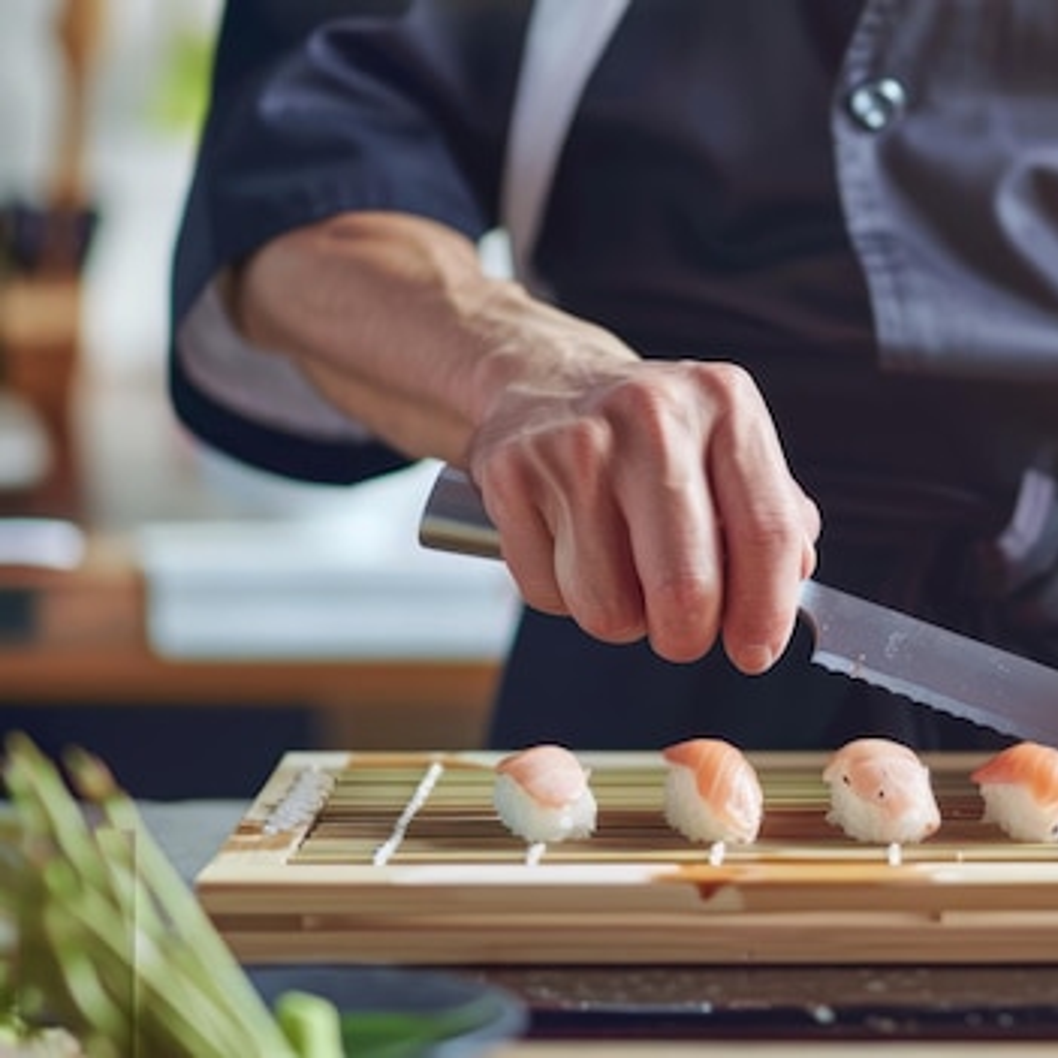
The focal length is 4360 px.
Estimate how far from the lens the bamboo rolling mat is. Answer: 1.2 metres.
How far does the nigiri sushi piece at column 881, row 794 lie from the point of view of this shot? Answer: 1.3 metres.
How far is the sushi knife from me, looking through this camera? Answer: 1.3 metres.
